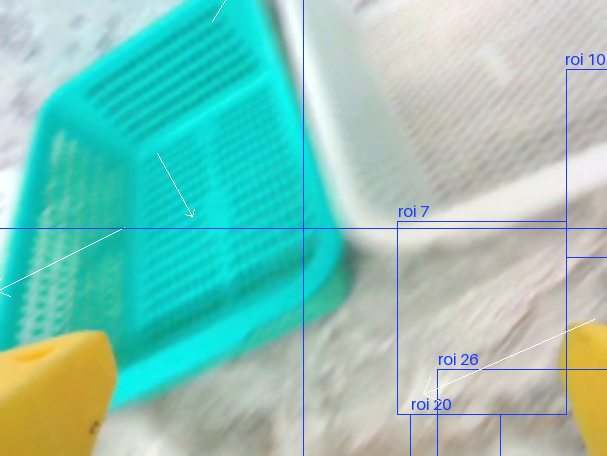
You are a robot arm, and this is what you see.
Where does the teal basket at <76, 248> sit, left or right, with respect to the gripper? left
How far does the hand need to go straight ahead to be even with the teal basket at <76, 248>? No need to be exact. 259 millimetres
